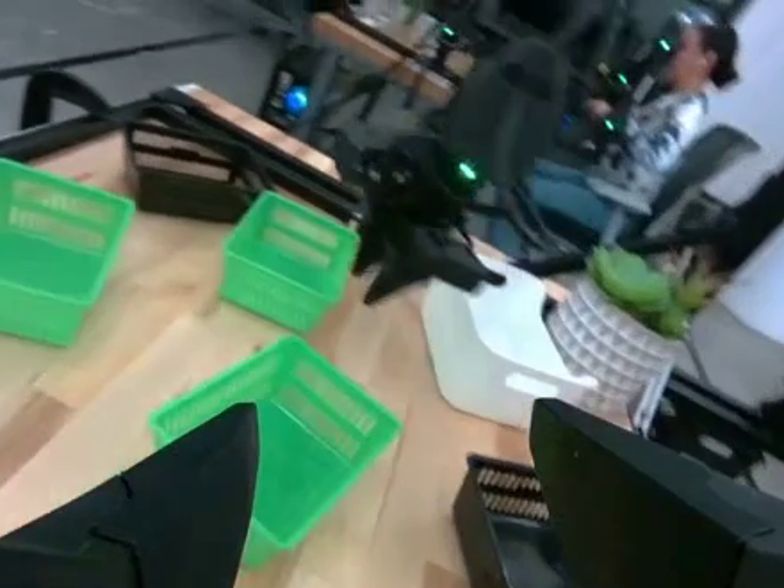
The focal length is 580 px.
The black basket near (195, 189) — how wide is it in reality?
=> Looks like 140 mm.
Judging from the image, how far is the black basket near (195, 189) from the white basket near (499, 366)?
=> It's about 360 mm.
what depth is the black basket near (195, 189) at
=> That's 611 mm.
